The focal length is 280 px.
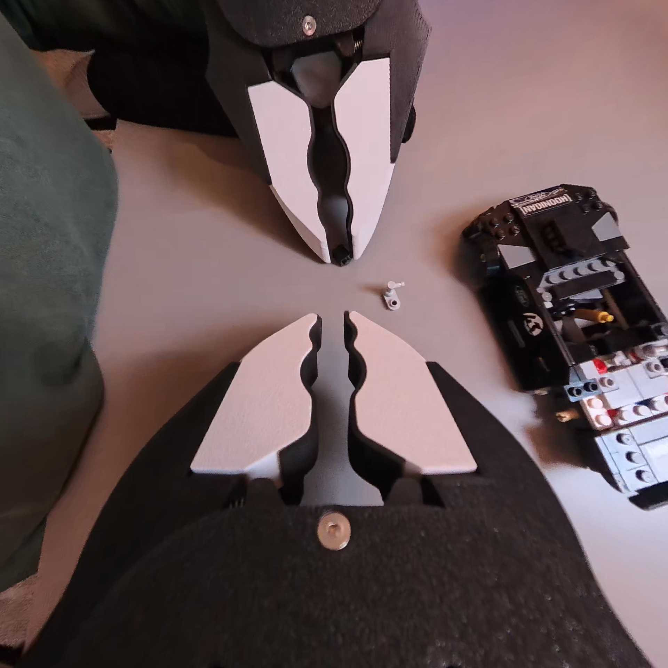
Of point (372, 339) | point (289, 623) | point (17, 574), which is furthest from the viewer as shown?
point (17, 574)

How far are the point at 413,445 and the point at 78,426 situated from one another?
191 mm

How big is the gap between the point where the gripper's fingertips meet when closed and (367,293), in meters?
0.047

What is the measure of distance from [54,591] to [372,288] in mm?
243

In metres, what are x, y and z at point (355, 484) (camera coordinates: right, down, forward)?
(0.012, 0.083, 0.154)

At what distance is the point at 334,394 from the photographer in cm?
16.7

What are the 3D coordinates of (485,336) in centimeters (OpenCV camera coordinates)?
(9.2, 0.2, 17.0)

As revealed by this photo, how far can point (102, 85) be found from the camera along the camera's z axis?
0.217 metres

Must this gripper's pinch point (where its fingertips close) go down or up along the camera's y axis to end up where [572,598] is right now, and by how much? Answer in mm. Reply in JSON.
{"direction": "down", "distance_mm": 50}

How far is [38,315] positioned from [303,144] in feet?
0.536

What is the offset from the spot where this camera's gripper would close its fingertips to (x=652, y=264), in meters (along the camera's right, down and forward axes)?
(0.198, -0.035, 0.030)

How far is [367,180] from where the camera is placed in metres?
0.148

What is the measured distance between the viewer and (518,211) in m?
0.155

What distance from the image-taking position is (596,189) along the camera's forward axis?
0.189 metres

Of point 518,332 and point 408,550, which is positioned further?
point 518,332

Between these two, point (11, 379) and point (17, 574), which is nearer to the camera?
point (11, 379)

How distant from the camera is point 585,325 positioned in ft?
0.537

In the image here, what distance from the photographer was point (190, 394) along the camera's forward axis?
17.2cm

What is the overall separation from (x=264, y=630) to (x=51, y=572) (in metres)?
0.202

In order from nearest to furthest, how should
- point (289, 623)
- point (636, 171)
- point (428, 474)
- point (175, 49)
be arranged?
point (289, 623) → point (428, 474) → point (636, 171) → point (175, 49)

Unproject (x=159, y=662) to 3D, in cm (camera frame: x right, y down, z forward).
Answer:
(-2.3, 4.3, 3.7)

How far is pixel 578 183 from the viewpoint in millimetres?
191

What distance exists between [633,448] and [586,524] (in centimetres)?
4.9

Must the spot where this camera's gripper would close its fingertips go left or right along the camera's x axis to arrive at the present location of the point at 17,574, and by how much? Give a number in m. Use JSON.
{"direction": "left", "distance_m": 0.183}

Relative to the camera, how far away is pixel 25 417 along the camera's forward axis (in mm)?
137

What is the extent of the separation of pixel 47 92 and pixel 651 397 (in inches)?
14.24

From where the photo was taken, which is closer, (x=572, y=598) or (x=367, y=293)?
(x=572, y=598)
